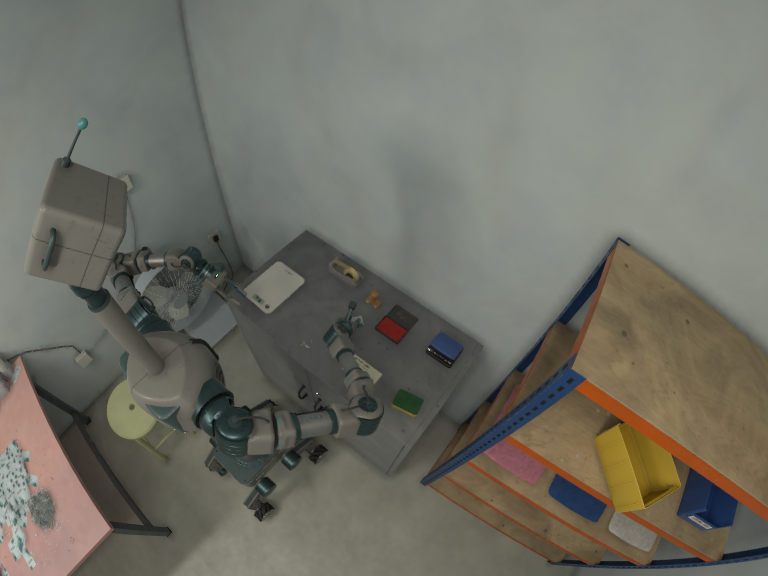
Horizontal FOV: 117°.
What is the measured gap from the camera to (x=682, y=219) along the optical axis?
2.117 ft

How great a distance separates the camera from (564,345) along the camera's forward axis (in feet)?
3.405

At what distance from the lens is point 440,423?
2.085 meters

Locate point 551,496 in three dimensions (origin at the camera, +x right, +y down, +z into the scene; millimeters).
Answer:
(586, 729, 1092)

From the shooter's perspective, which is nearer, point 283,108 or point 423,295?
point 283,108

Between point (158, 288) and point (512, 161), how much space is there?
187.9 centimetres

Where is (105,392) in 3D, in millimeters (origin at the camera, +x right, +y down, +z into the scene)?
(-1840, 691, 1955)

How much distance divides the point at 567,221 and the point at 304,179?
3.382 feet

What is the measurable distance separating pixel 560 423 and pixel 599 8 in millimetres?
980

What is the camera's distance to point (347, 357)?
111.9 centimetres

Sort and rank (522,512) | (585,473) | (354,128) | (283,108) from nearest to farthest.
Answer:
(585,473), (354,128), (283,108), (522,512)

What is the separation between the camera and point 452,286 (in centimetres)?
133.1

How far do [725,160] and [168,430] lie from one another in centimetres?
264.9

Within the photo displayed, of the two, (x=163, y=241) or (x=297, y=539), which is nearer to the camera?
(x=297, y=539)

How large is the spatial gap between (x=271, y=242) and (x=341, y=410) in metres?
1.403

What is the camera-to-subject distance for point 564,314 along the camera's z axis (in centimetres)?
105.9

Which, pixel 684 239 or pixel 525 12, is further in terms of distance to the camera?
pixel 684 239

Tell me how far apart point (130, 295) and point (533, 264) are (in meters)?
1.199

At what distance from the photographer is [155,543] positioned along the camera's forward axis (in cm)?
148.6

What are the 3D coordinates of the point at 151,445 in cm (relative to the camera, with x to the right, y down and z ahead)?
(-127.4, 86.3, 167.2)

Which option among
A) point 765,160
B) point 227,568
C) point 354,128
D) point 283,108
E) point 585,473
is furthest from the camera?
point 227,568

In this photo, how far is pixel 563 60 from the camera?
613 mm

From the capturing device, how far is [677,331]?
0.641m
